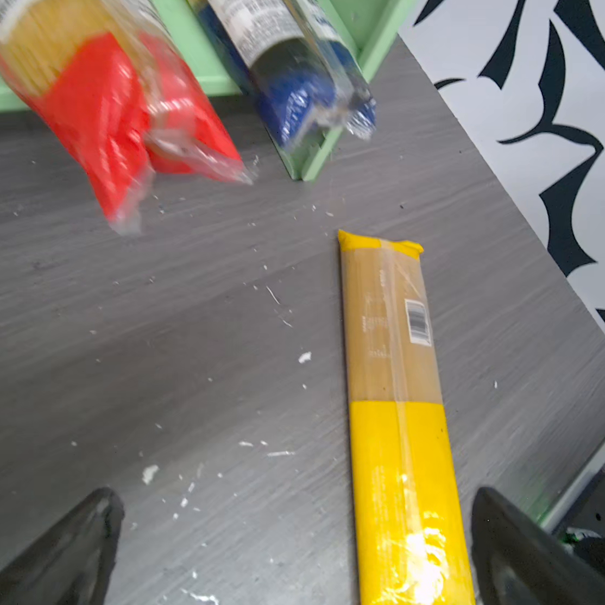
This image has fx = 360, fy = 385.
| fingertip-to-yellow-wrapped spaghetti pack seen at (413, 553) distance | 0.208 m. |
